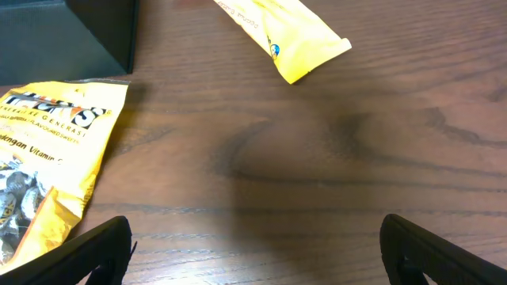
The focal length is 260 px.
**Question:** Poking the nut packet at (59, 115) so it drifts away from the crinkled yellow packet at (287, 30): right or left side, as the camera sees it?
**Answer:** Right.

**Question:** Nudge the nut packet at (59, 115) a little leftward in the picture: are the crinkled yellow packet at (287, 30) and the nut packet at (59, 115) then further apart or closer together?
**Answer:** Further apart.

